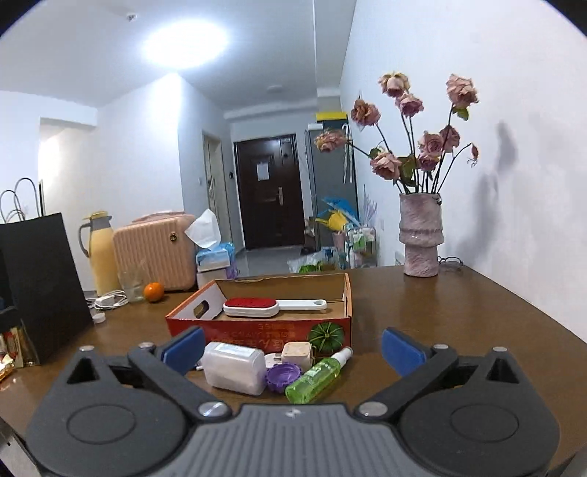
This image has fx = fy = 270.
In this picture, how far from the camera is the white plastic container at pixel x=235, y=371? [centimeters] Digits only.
33.3
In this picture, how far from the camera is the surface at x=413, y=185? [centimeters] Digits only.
65.8
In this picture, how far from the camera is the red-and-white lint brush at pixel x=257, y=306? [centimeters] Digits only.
57.9
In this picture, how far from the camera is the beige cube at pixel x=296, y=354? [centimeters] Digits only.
38.1
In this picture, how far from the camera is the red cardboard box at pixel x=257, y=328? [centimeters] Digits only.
42.2
